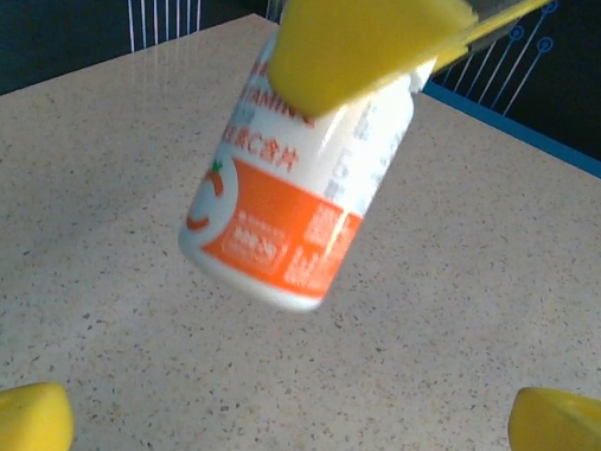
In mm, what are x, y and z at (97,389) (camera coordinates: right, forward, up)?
(-115, 252, -93)

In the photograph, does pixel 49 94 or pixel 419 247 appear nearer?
pixel 419 247

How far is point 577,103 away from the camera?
0.580 m

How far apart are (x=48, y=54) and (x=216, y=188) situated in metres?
0.440

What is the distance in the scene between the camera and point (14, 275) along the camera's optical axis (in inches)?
11.54

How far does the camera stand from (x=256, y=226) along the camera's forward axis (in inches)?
4.19

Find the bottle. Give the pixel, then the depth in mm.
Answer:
(300, 196), 105 mm

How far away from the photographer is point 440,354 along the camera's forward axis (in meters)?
0.321

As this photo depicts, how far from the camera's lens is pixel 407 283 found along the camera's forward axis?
363 mm

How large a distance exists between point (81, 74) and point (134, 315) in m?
0.314

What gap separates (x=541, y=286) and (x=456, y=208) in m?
0.103

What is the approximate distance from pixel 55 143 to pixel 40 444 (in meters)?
0.374

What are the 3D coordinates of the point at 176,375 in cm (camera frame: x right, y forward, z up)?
(-7.4, 26.9, -8.9)

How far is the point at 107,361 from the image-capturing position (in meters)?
0.266

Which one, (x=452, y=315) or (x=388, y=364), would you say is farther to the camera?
(x=452, y=315)

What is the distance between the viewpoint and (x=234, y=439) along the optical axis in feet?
0.818

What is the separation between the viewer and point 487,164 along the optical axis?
518mm

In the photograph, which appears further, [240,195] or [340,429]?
[340,429]
